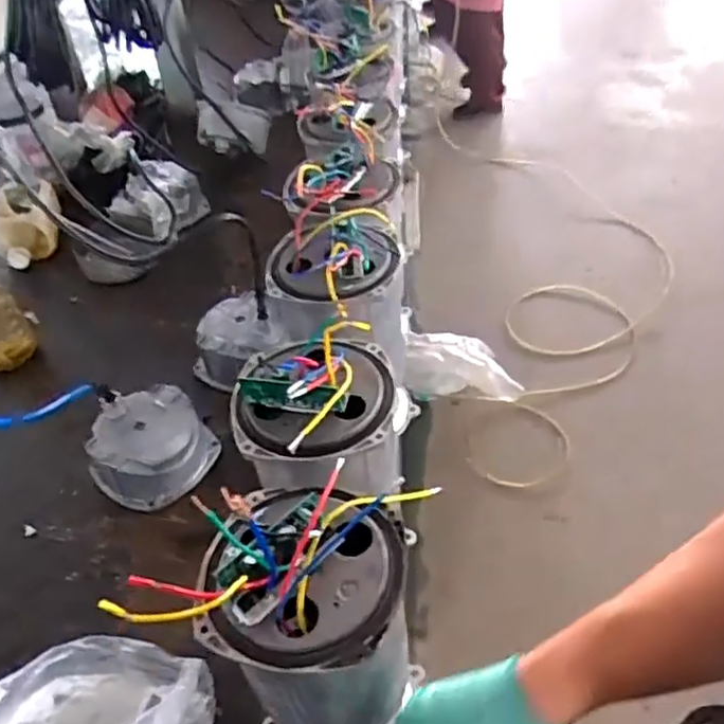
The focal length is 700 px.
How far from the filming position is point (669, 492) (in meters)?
2.144

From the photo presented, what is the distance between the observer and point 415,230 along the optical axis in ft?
4.968

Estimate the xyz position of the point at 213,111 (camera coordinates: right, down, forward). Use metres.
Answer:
(-0.282, -0.474, 1.356)

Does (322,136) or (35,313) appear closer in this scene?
(322,136)

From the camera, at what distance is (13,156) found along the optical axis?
4.204ft

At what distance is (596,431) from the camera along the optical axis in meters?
2.042

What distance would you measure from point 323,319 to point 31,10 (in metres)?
0.539

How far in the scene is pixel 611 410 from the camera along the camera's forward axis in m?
2.062

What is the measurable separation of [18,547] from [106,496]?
0.106m

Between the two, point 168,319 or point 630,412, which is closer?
point 168,319

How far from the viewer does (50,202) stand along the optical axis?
1.224 m

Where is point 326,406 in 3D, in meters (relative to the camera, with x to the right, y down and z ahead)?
(-0.026, 0.034, 0.526)

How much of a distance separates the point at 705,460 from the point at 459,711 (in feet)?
6.571

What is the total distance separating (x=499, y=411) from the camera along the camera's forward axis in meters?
2.004

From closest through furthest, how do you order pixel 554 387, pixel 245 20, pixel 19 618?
pixel 19 618
pixel 245 20
pixel 554 387

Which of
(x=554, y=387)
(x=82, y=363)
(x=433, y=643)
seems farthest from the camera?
(x=554, y=387)

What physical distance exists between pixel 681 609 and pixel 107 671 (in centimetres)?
45.0

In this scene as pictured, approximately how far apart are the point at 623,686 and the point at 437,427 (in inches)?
59.76

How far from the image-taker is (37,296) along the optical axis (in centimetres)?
112.9

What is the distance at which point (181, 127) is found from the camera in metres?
1.589

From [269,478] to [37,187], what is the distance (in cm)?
94.4

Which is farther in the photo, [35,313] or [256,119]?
[256,119]

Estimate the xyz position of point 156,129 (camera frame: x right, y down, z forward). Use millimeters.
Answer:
(-445, -501, 1545)
